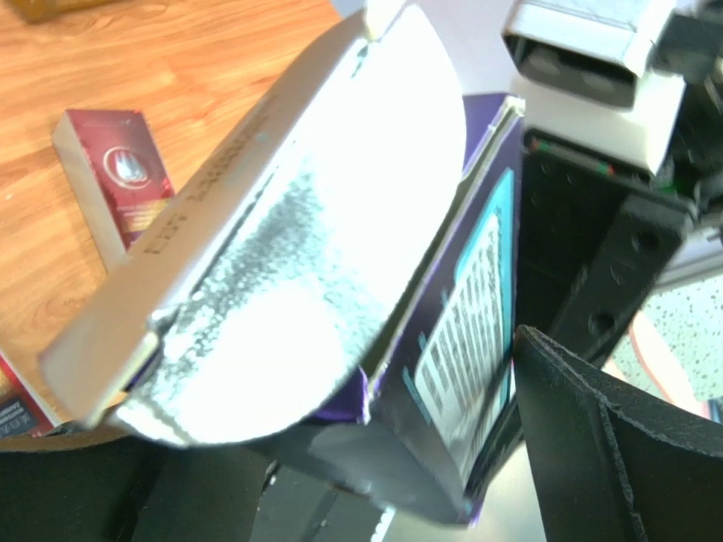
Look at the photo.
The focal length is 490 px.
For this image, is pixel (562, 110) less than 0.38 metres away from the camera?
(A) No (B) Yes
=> (B)
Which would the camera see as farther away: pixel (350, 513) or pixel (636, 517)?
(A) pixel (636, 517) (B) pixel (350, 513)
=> (B)
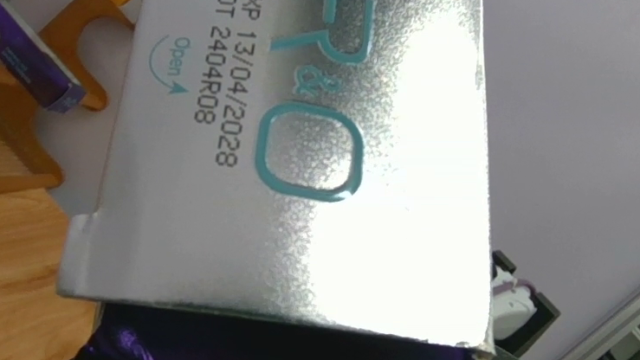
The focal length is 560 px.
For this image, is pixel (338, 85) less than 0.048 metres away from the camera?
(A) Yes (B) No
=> (B)
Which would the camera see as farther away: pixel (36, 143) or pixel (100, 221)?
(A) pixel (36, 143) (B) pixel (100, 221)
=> (A)
